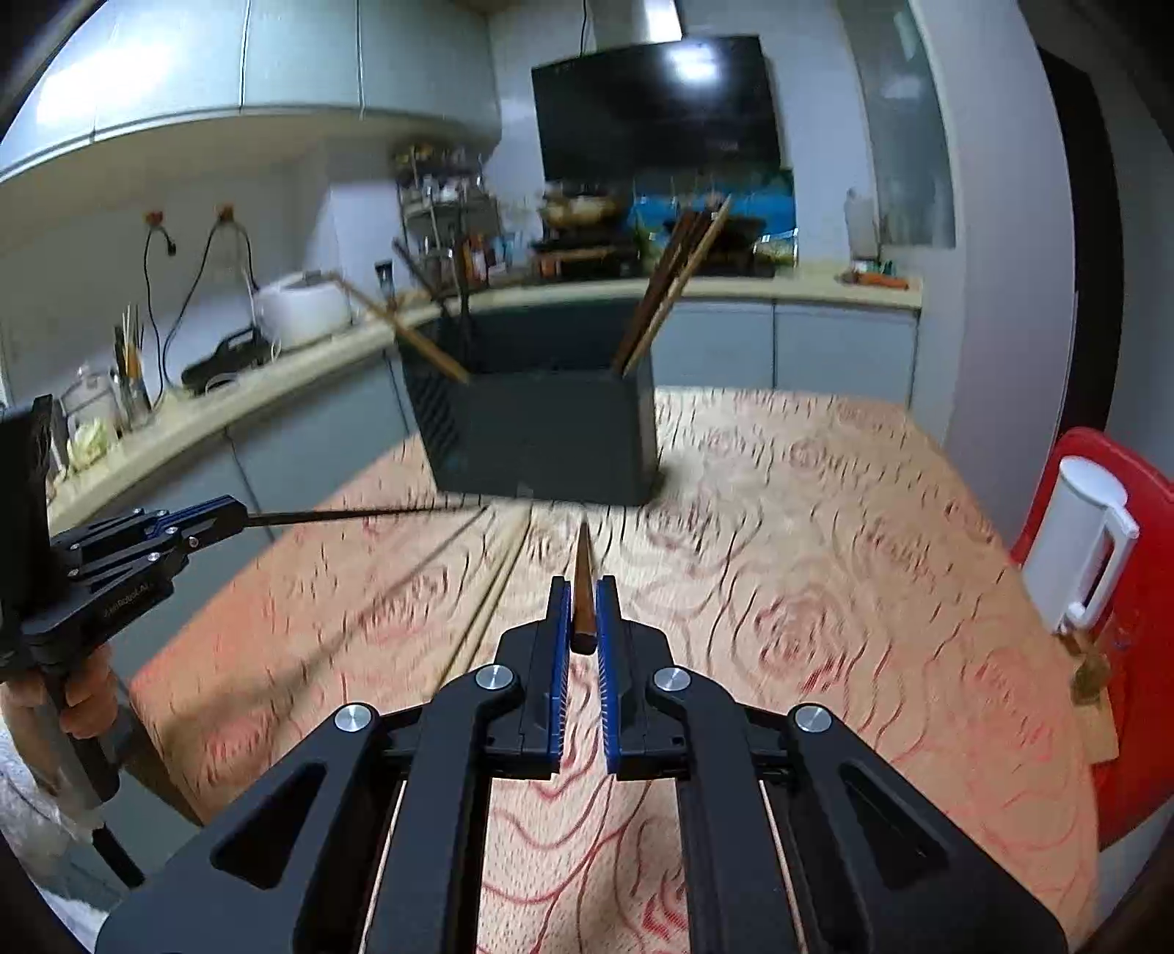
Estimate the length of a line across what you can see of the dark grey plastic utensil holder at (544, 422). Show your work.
Real size ≈ 16.1 cm
Opposite edges: (523, 308), (535, 497)
Apparent size = √((535 − 523)² + (497 − 308)²) = 189 px
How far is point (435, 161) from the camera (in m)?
1.259
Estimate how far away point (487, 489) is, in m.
0.406
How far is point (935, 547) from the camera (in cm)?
26.1
